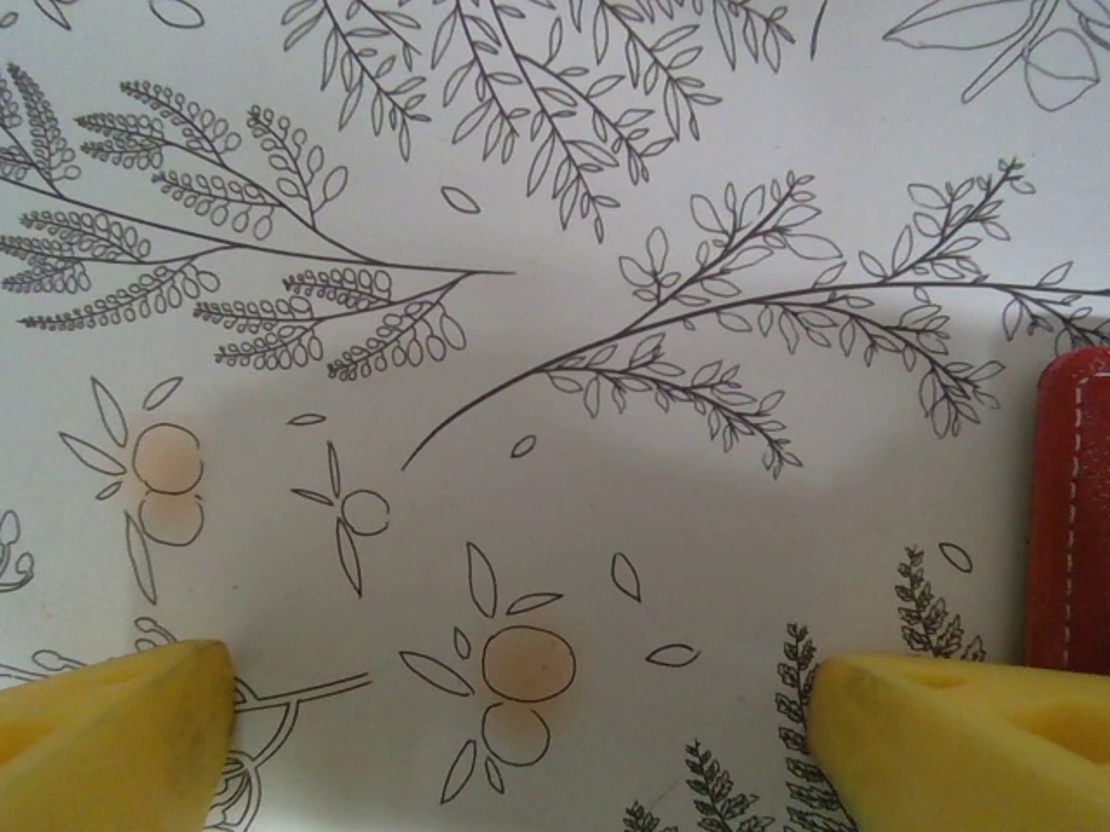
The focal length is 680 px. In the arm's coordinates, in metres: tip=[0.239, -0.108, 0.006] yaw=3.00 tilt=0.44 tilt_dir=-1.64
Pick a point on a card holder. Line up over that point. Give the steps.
Card holder: at (1076, 503)
Spot straight below the gripper: (573, 664)
Gap right in the image ~ 0.060 m
Gap up in the image ~ 0.023 m
Image right, in the arm's axes = (cos(yaw), sin(yaw)) = (cos(3.00), sin(3.00)) = (-0.990, 0.141)
Image up, in the arm's axes = (-sin(yaw), cos(yaw)) = (-0.141, -0.990)
Move = gap right * image right + gap up * image up = 0.060 * (-0.990, 0.141) + 0.023 * (-0.141, -0.990) = (-0.063, -0.014) m
Target = tip + move = (0.239, -0.108) + (-0.063, -0.014) = (0.176, -0.122) m
Distance to move = sqrt((-0.063)**2 + (-0.014)**2) = 0.065 m
Lined up already (within 0.02 m)? 0.065 >= 0.02, so no
